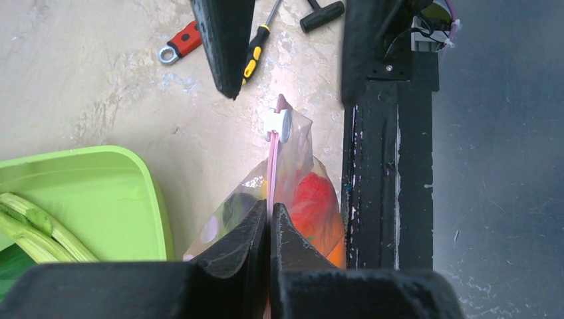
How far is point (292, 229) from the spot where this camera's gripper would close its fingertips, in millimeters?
45

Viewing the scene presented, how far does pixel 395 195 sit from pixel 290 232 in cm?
34.1

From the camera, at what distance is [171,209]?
0.413 metres

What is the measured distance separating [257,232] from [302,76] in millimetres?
385

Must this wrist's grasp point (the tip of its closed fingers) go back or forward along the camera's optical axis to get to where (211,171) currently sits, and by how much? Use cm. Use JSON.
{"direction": "forward", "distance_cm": 27.5}

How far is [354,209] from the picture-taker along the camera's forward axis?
0.405 metres

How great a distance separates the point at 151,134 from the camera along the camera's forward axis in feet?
1.437

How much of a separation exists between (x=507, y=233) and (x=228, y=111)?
0.431 metres

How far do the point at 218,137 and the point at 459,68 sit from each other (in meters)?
0.383

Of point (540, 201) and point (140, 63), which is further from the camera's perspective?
point (140, 63)

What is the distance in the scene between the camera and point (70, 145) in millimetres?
439

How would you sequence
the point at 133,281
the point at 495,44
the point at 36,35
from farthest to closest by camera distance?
the point at 36,35, the point at 495,44, the point at 133,281

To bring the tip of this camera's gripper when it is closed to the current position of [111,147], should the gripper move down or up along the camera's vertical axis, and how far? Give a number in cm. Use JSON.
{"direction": "up", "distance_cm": 4.0}

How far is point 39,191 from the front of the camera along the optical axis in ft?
1.368

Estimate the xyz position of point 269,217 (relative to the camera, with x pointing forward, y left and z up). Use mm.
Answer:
(122, 7, -24)

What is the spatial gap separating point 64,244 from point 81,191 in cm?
7.8

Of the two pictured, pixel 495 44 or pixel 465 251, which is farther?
pixel 495 44

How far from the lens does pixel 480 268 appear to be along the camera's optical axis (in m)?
0.377

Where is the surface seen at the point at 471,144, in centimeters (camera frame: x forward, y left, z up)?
(41.2, -26.8, 2.3)

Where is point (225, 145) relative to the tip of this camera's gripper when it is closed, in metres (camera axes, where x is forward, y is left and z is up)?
(0.283, 0.084, 0.048)

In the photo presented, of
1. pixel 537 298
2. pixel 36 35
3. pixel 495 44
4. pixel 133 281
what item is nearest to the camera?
pixel 133 281

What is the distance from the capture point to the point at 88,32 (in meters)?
0.479

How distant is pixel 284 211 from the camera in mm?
126

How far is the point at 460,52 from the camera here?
441 millimetres

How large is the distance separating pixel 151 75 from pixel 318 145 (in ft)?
0.951

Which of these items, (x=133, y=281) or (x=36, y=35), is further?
(x=36, y=35)

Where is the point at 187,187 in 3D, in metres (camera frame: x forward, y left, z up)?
(0.419, 0.144, -0.040)
